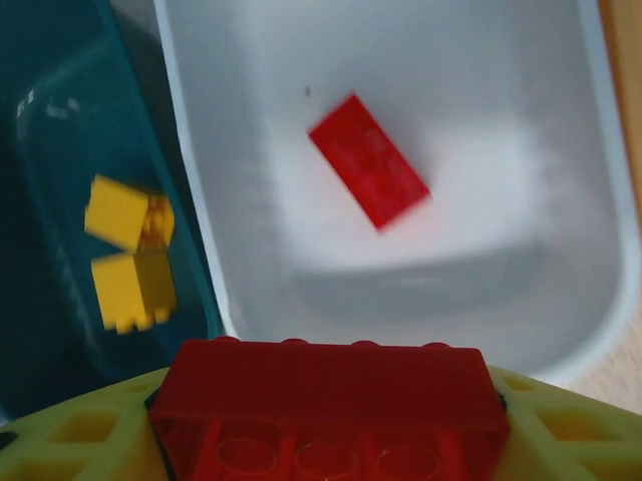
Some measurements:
Q1. Which one is deeper in the image, point (x=560, y=221) or point (x=29, y=423)?
1: point (x=560, y=221) 2: point (x=29, y=423)
A1. 1: point (x=560, y=221)

Q2. Determine the distance from point (x=29, y=423) to point (x=133, y=203).
1: 37.2 centimetres 2: 8.2 centimetres 3: 17.4 centimetres 4: 3.8 centimetres
A2. 3: 17.4 centimetres

Q3. Depth reading at point (x=118, y=246)?
1: 26.7 centimetres 2: 16.6 centimetres
A3. 1: 26.7 centimetres

Q4. How long would a straight line from point (x=560, y=221) to point (x=334, y=77) be?
1: 57.0 centimetres 2: 13.7 centimetres 3: 28.0 centimetres
A4. 2: 13.7 centimetres

Q5. Guess how far point (x=491, y=243) is from the lens.
1: 10.2 centimetres 2: 20.0 centimetres 3: 2.6 centimetres 4: 5.2 centimetres
A5. 2: 20.0 centimetres

Q6. What distance separates point (x=133, y=203) from the camera?
1: 22.2 centimetres 2: 15.2 centimetres
A6. 1: 22.2 centimetres

Q7. What is the distance between point (x=182, y=33) and point (x=491, y=243), measured point to point?
1: 18.8 centimetres 2: 11.8 centimetres
A7. 1: 18.8 centimetres

Q8. What distance separates point (x=334, y=77) from the camera?
1: 21.7 centimetres 2: 67.4 centimetres 3: 38.3 centimetres 4: 12.3 centimetres
A8. 1: 21.7 centimetres

